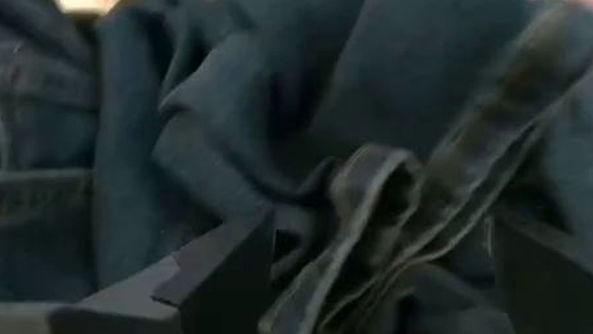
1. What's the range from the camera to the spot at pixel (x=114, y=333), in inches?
1.9 in.
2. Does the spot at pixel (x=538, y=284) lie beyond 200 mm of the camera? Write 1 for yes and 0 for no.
0
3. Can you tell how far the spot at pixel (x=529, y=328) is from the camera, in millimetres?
83 mm.
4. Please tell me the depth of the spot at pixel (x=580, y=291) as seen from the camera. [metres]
0.066 m.
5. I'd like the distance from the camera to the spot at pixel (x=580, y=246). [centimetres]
7.5 cm.
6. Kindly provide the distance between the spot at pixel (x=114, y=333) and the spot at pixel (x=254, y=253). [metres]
0.045 m.
